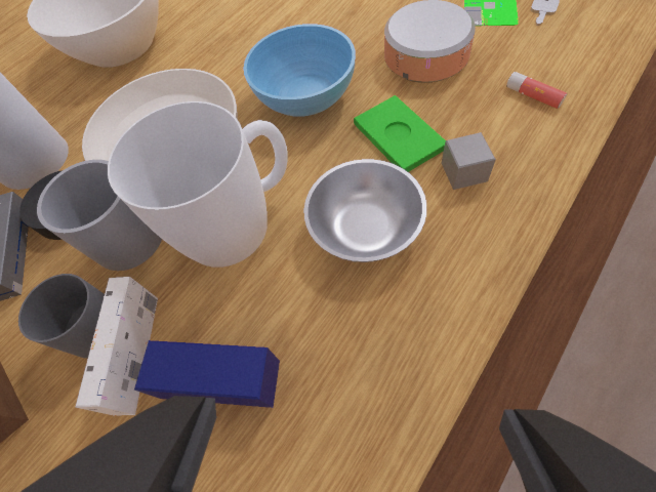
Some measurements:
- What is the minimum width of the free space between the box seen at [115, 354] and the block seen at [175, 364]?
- 0.017 m.
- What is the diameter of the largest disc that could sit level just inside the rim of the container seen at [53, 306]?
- 0.046 m.
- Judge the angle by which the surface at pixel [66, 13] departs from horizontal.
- 65°.
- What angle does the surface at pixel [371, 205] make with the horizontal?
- 1°.
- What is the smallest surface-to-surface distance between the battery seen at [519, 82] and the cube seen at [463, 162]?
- 0.084 m.
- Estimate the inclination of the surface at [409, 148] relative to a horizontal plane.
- 0°.
